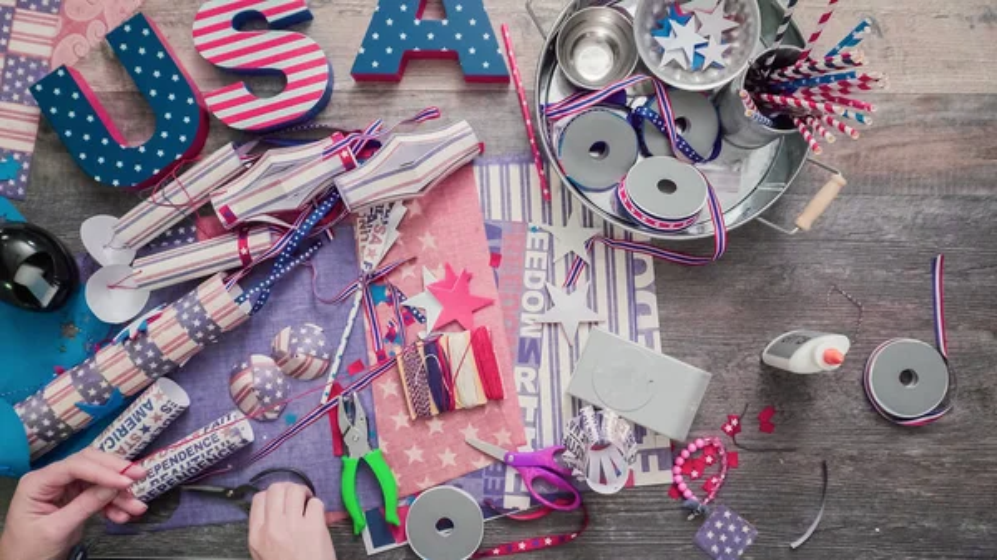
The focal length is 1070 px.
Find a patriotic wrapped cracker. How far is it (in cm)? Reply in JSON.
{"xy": [130, 364], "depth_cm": 105.6}
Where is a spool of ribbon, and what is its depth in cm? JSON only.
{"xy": [914, 371], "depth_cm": 109.9}
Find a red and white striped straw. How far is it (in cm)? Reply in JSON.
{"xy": [525, 112], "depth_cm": 109.7}
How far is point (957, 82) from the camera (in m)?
1.115
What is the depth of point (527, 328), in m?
1.105
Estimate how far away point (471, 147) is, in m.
1.088
